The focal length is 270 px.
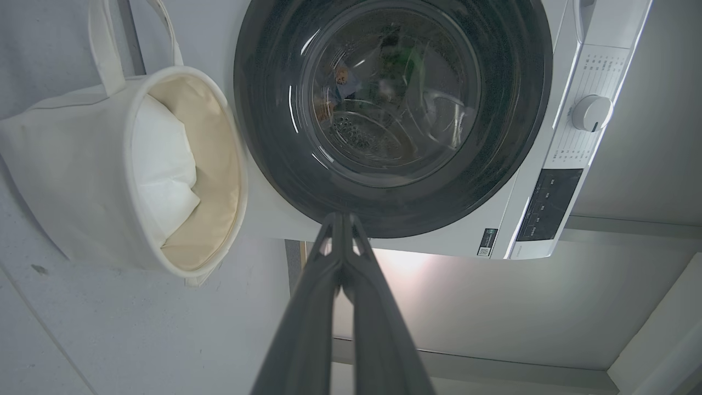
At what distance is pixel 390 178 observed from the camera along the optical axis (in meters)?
0.522

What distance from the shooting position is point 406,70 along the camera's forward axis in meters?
0.465

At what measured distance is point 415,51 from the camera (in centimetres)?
43.7

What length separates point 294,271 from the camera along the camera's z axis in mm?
1490

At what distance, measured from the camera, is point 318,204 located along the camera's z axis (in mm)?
503
